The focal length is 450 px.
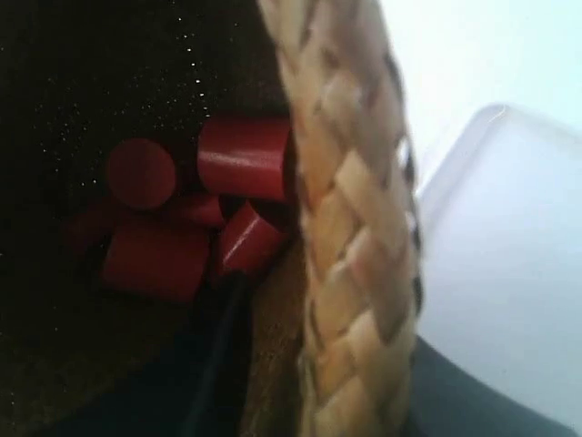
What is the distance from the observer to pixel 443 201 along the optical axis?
0.36m

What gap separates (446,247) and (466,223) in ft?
0.09

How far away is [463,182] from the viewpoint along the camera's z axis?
0.37 meters

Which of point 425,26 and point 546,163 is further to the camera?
point 425,26

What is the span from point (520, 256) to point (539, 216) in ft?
0.12

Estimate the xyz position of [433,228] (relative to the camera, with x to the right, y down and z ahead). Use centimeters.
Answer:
(11.3, 2.4, 35.4)

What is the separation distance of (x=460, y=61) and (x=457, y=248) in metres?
0.19

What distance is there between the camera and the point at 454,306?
1.075 ft

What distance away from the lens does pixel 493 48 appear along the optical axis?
425 millimetres

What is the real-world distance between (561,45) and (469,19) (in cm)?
8.6

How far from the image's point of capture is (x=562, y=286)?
1.068 ft

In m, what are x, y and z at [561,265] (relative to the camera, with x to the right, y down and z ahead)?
(0.199, 0.049, 0.332)

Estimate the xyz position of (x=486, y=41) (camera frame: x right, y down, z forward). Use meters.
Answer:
(0.187, -0.149, 0.430)

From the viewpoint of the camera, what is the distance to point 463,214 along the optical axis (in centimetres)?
35.7

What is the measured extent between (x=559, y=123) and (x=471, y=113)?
0.234 feet

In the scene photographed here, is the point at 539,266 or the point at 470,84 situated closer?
the point at 539,266

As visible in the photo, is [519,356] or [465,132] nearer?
[519,356]

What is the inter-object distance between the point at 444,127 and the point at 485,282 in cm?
13.9

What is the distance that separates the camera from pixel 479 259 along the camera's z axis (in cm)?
34.0

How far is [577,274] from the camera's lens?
328mm

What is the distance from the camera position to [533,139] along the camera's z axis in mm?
379
